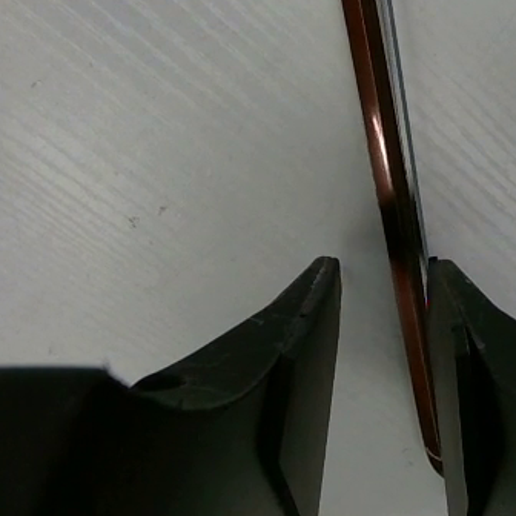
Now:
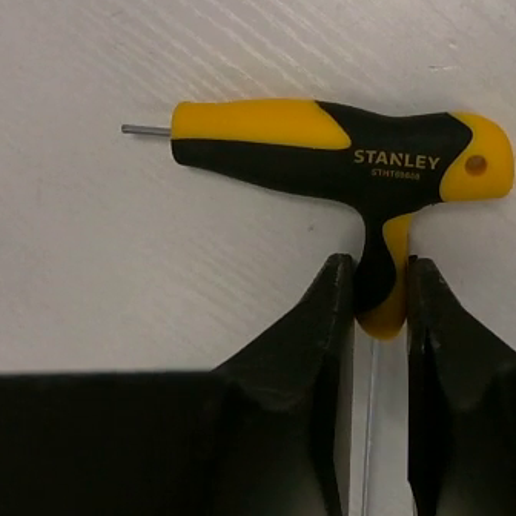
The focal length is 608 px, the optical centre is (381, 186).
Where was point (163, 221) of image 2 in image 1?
out of view
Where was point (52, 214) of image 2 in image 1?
out of view
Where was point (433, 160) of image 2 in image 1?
moved
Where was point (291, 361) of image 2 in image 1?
on the gripper
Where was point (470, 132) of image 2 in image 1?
moved
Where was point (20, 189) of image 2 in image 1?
out of view
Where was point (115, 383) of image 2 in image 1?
on the gripper
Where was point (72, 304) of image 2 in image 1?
out of view
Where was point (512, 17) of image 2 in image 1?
out of view
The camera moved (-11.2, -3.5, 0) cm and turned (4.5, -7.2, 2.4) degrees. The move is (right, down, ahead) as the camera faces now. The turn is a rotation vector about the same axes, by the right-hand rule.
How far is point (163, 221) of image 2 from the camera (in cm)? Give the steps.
In image 1: out of view, so can't triangulate
Depth ~ 14.9 cm
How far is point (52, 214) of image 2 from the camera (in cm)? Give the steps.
In image 1: out of view, so can't triangulate
Depth ~ 14.9 cm
